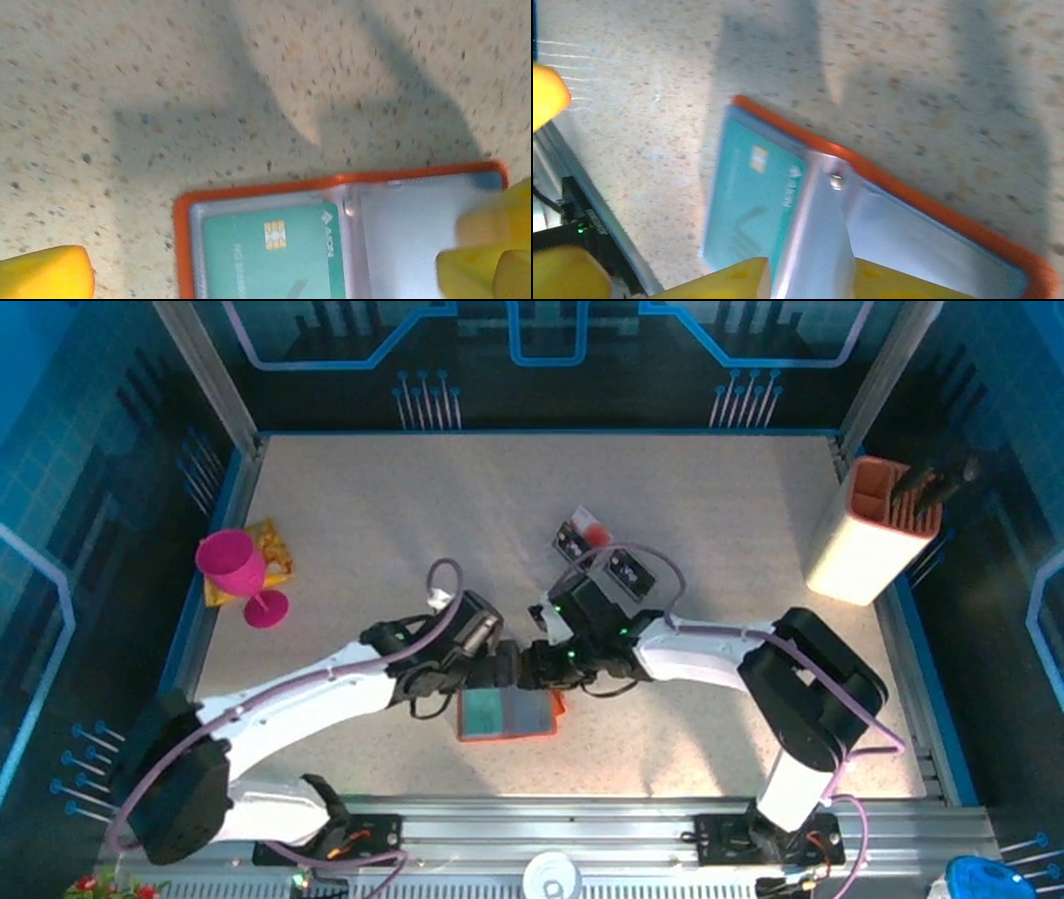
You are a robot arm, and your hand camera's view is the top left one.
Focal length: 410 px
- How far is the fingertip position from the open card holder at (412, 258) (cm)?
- 9.9 centimetres.
